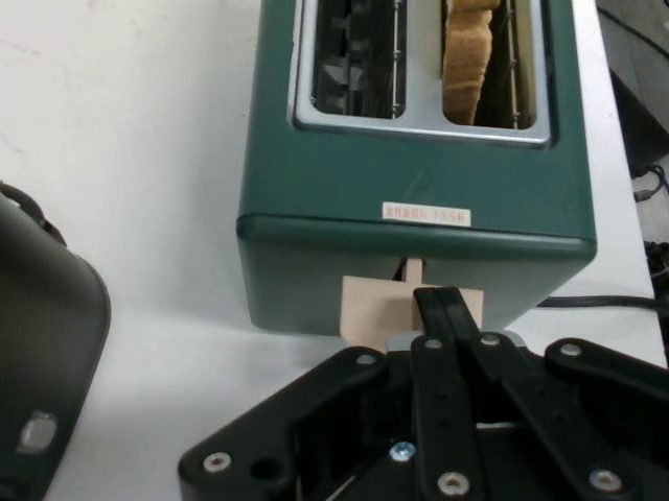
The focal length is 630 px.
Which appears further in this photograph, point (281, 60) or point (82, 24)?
point (82, 24)

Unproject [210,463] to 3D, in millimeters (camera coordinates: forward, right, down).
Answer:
(109, -21, 37)

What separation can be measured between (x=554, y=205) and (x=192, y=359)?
8.56 inches

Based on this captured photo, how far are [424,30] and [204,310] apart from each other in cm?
20.1

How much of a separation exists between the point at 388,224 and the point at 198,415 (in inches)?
7.29

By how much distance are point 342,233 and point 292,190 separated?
0.074 ft

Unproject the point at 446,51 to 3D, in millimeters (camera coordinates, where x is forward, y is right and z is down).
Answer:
(225, 40, -70)

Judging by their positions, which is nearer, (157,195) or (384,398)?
(384,398)

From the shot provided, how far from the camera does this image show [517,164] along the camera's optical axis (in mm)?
225

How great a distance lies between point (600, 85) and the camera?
1.419 feet

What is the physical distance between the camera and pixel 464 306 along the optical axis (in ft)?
0.601

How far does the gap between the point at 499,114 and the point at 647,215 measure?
88.3 centimetres

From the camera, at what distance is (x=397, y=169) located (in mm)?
220

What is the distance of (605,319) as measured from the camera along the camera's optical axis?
37.6cm

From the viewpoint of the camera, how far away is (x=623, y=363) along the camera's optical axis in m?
0.141

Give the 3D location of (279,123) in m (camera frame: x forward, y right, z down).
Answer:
(0.225, -0.020, -0.045)

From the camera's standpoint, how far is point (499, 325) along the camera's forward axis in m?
0.304

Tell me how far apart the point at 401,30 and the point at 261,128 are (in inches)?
2.96

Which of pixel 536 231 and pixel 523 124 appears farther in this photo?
pixel 523 124

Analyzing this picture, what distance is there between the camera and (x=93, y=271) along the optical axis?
354 mm

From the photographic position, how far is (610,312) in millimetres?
378

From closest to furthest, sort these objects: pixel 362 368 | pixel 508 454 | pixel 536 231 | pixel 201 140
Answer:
pixel 508 454 → pixel 362 368 → pixel 536 231 → pixel 201 140

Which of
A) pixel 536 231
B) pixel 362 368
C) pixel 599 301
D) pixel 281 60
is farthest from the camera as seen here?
pixel 599 301
